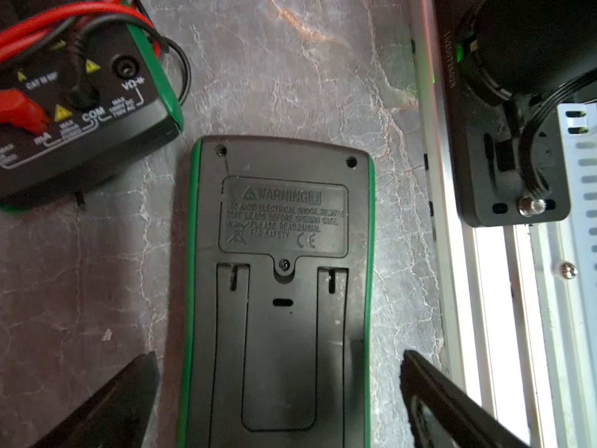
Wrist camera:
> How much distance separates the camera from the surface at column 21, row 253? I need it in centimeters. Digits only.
11.0
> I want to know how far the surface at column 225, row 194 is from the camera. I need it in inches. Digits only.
4.5
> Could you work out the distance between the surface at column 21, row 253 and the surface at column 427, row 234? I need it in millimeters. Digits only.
220
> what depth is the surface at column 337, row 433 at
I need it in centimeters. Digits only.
11.8
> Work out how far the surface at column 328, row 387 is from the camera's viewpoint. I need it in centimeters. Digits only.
11.8
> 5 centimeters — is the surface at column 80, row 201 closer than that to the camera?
Nope
